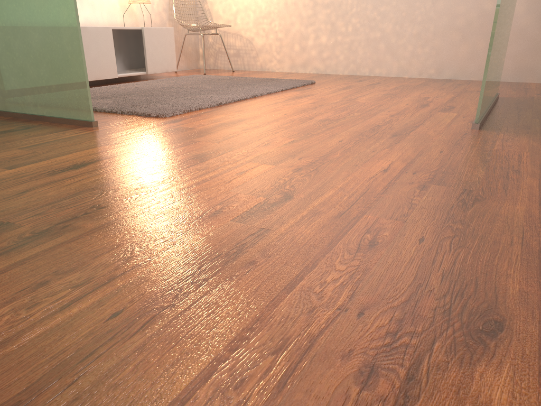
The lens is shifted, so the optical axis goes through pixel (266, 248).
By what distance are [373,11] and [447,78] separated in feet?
3.16

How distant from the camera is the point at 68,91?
219 cm

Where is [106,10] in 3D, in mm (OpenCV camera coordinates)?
(-1458, -2168, 4249)

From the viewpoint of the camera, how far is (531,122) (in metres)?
2.32

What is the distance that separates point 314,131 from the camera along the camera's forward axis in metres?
2.12

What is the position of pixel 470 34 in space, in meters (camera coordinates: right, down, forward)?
(1.83, -1.93, 4.19)

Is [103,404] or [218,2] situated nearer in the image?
[103,404]

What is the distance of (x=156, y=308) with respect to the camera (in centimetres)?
77

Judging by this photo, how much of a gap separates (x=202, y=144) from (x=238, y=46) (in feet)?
12.8

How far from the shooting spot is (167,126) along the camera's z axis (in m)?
2.22

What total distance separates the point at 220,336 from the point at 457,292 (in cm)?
42

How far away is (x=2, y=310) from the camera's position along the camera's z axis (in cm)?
76

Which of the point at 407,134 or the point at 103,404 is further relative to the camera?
the point at 407,134

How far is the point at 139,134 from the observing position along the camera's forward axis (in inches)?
80.7

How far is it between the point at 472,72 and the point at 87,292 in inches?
176

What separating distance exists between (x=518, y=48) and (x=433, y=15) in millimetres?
796

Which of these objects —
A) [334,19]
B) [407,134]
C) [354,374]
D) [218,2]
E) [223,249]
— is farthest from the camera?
[218,2]

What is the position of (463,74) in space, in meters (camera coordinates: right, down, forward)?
(1.82, -1.62, 4.34)

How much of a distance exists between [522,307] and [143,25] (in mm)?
4843

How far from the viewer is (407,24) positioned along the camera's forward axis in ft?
14.4

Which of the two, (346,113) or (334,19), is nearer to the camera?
(346,113)

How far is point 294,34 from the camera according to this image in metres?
4.94

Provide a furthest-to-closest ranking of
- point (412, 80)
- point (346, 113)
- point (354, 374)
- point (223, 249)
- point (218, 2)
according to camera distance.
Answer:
1. point (218, 2)
2. point (412, 80)
3. point (346, 113)
4. point (223, 249)
5. point (354, 374)
